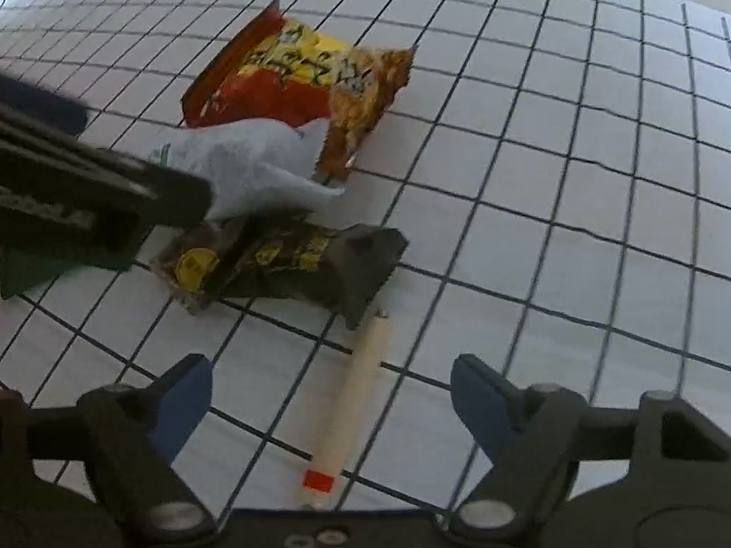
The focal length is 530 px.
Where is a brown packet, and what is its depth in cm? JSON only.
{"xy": [260, 255], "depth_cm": 21.1}
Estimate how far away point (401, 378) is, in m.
0.206
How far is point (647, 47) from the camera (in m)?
0.307
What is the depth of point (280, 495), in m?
0.184
